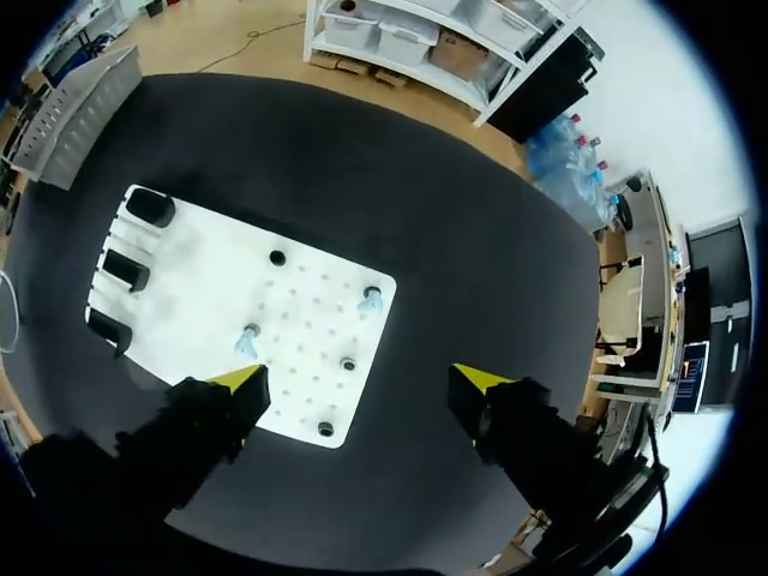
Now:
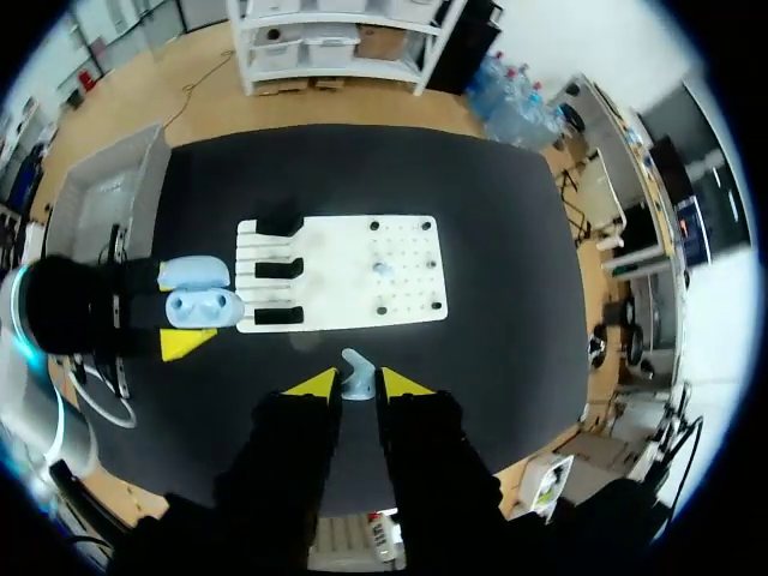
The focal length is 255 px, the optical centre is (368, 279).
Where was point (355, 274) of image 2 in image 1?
[218, 324]
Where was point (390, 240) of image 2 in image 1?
[296, 293]
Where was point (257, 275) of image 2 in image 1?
[105, 264]
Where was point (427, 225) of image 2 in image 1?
[374, 291]
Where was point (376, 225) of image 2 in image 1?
[280, 256]
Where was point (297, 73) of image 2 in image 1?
[360, 56]
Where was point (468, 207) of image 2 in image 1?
[468, 281]
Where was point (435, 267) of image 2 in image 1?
[352, 369]
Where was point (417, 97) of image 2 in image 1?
[475, 128]
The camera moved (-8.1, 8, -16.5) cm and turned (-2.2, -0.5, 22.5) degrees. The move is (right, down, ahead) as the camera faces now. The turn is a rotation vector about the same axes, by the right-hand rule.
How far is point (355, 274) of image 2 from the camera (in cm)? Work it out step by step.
Match in image 1: (218, 324)
Lens distortion: too large to triangulate
Depth ≈ 34.3 cm
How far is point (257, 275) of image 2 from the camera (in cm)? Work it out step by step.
Match in image 1: (105, 264)
Lens distortion: too large to triangulate
Depth ≈ 29.8 cm
